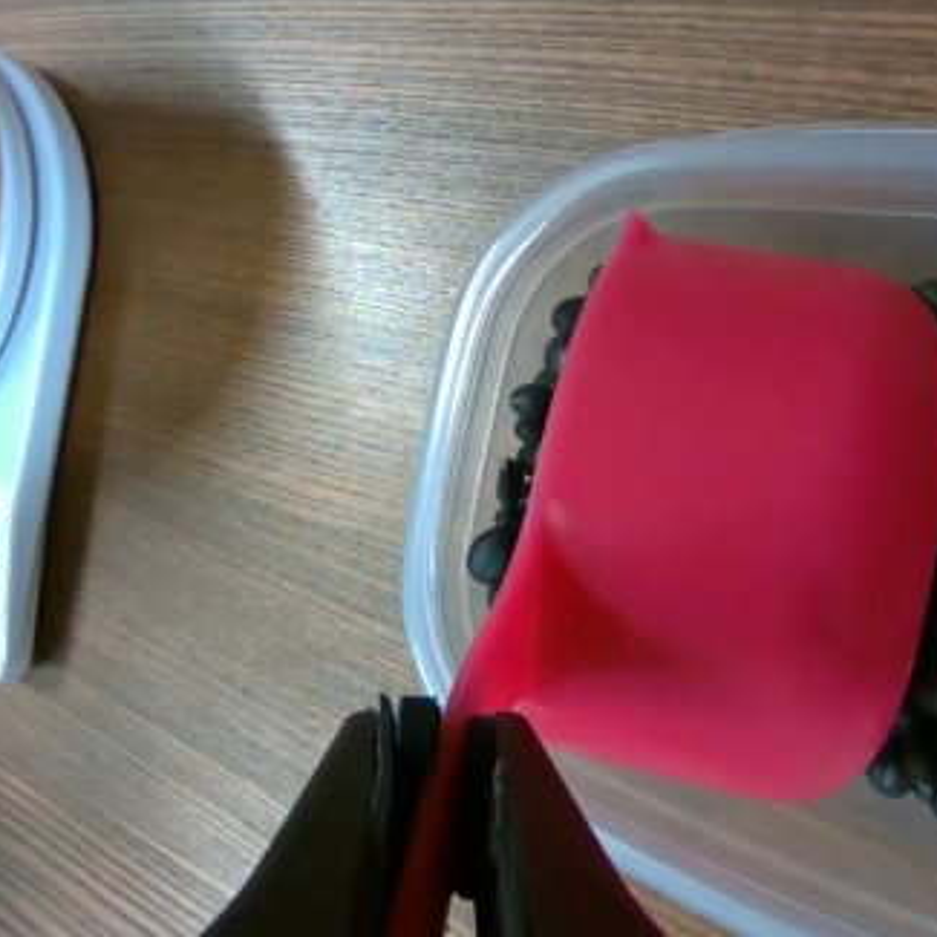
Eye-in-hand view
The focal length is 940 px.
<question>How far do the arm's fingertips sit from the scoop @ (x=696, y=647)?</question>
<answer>4.6cm</answer>
